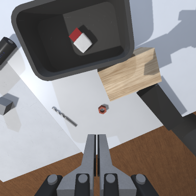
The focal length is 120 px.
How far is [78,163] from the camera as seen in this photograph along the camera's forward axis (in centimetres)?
143.9

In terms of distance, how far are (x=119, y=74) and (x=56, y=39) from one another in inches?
4.89

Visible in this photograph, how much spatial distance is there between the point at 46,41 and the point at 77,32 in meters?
0.06

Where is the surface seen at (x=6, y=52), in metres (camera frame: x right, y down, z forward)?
(-0.150, -0.075, 0.205)

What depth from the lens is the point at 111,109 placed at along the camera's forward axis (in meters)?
0.27

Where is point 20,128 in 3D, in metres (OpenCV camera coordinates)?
(-0.180, 0.070, 0.287)

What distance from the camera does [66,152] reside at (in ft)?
1.05

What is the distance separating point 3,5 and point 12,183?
6.652ft

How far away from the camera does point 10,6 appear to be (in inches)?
7.68

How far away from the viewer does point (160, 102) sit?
0.24 meters

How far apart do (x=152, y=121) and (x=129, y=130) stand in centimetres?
5.8

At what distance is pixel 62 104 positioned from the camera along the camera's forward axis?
265 millimetres

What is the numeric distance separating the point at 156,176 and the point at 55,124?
181.2cm

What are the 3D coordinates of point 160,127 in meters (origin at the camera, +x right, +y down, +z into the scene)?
(0.652, 0.309, 1.282)

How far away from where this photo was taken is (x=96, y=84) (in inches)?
9.83

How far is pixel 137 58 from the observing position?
179mm

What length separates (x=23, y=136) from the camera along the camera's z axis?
0.30 meters
